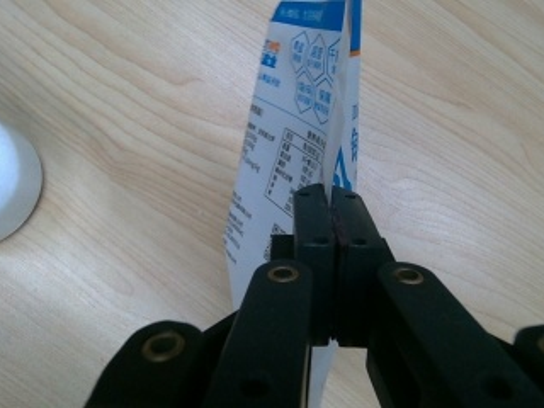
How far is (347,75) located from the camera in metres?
0.108

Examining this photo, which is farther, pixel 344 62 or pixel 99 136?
pixel 99 136

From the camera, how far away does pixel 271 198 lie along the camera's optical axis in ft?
0.533

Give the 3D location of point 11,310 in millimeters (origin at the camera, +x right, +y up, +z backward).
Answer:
(-149, -61, -220)

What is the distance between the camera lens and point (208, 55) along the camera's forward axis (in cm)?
24.9

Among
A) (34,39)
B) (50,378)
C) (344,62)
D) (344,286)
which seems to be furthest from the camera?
(34,39)

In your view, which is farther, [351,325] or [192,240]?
[192,240]

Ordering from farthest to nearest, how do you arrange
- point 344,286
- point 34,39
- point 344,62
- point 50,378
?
1. point 34,39
2. point 50,378
3. point 344,62
4. point 344,286

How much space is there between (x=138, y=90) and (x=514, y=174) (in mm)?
262

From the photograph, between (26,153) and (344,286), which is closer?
(344,286)

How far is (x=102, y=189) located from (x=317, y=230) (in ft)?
0.613

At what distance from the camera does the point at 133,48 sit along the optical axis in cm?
24.7

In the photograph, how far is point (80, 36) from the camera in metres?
0.246

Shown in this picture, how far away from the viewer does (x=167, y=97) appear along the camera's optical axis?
24.3 cm

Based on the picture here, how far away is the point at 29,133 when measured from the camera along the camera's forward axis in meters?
0.235

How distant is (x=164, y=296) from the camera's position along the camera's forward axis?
0.740 ft

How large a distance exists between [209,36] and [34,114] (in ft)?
0.397

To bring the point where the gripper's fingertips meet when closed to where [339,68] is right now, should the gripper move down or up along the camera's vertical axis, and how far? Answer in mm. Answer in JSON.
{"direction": "up", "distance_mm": 47}

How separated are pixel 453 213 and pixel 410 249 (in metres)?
0.040

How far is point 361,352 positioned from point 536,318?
0.123 m

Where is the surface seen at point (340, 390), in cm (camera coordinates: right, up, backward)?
(4.2, -11.4, -22.4)

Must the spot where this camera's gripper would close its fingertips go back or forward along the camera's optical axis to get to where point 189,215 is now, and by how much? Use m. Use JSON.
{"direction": "forward", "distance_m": 0.122}

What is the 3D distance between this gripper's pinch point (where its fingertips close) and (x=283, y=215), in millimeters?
46

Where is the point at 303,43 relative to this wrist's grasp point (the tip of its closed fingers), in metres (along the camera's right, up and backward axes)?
(-0.004, 0.062, -0.015)

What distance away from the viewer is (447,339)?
0.178ft

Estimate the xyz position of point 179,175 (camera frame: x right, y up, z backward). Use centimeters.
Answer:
(-5.8, 1.8, -23.7)

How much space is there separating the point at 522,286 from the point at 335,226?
0.220 meters
